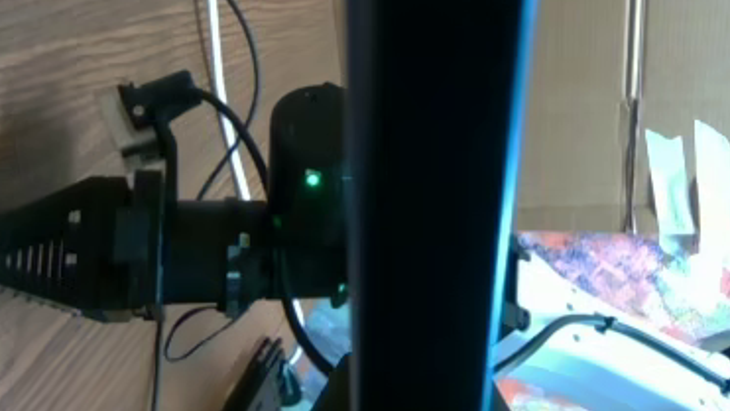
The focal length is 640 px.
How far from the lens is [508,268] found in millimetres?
381

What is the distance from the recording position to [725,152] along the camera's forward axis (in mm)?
920

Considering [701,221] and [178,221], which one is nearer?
[178,221]

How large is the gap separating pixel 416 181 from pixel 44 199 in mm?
321

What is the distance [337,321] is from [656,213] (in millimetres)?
585

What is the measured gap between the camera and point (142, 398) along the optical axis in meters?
0.502

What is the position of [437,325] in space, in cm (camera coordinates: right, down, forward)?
(0.6, 1.0, 5.3)

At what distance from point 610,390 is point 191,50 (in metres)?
0.424

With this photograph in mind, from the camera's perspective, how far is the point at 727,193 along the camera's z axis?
0.946 m

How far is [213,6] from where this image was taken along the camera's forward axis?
1.909 ft

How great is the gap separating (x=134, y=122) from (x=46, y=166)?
0.088m

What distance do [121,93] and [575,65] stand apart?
0.732m

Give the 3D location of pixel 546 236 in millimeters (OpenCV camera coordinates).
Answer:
(298, 51, 1047)

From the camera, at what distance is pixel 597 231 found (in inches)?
40.14

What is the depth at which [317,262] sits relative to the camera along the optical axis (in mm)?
348

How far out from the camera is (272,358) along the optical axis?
2.276ft

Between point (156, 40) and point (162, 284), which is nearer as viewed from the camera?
point (162, 284)

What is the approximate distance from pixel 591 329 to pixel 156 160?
27.4 cm

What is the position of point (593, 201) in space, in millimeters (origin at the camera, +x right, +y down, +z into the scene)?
(362, -6, 1001)

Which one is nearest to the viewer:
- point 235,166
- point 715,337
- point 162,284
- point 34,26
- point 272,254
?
point 162,284

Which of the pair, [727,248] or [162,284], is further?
[727,248]

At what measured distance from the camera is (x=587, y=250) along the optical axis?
1.041 m

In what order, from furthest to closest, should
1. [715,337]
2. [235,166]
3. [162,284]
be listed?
1. [715,337]
2. [235,166]
3. [162,284]
